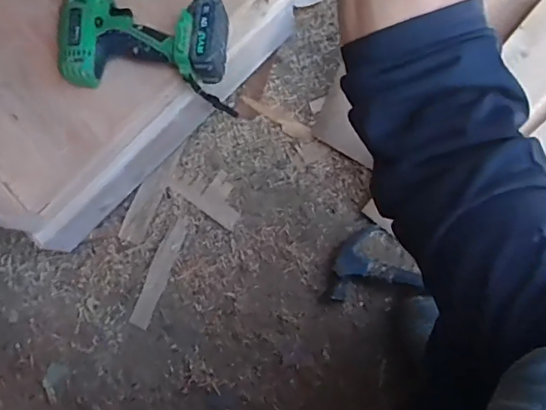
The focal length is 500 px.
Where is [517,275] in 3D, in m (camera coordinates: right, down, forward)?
(0.129, 0.037, 0.261)

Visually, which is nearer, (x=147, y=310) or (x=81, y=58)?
(x=81, y=58)

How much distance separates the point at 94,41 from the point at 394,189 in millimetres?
453

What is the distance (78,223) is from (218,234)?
0.656 feet

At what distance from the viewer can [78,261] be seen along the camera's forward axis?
2.503 feet

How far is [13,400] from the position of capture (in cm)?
73.8

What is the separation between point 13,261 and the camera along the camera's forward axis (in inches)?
30.59

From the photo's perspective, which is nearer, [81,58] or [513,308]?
[513,308]

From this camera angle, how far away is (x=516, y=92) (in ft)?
1.05

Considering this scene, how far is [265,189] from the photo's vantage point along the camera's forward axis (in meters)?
0.76

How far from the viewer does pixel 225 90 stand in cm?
77.0

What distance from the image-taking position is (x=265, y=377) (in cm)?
72.2

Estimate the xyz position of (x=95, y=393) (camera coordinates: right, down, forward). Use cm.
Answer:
(-26.4, 28.0, 73.7)

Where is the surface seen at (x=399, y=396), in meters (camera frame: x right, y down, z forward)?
(0.180, 0.274, 0.708)

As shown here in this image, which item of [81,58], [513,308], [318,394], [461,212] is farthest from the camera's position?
[318,394]

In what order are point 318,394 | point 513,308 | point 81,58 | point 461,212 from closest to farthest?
point 513,308 < point 461,212 < point 81,58 < point 318,394

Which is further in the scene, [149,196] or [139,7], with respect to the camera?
[149,196]

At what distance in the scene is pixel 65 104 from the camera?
0.64 m

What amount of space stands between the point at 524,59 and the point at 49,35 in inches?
22.97

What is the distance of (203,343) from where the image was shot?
0.73 metres

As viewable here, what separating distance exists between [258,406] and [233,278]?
0.19 meters

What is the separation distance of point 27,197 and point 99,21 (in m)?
0.24

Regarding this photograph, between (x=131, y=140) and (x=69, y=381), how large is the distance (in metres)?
0.38
